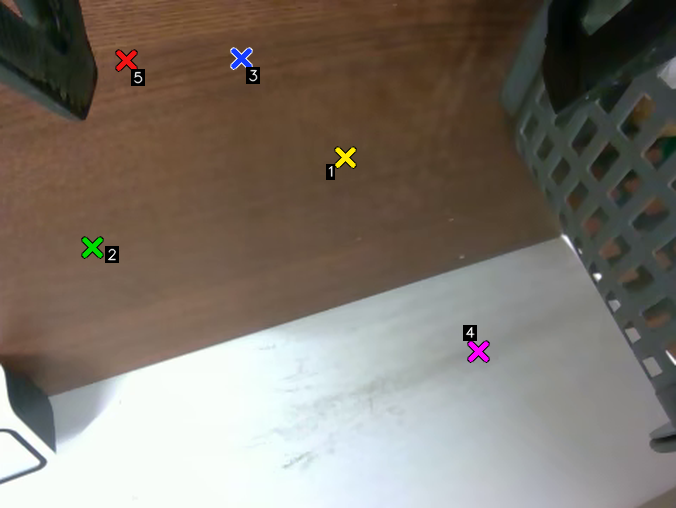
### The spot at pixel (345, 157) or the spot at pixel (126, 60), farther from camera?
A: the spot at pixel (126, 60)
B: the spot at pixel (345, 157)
B

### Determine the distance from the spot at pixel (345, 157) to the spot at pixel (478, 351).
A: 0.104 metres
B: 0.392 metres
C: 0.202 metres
B

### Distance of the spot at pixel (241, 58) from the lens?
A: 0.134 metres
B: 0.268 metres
B

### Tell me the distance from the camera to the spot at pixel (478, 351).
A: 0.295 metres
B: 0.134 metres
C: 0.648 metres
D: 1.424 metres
C

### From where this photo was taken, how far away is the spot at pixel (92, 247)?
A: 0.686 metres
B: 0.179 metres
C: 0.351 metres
C

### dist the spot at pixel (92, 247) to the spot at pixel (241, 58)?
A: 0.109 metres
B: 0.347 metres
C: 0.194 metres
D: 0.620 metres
C

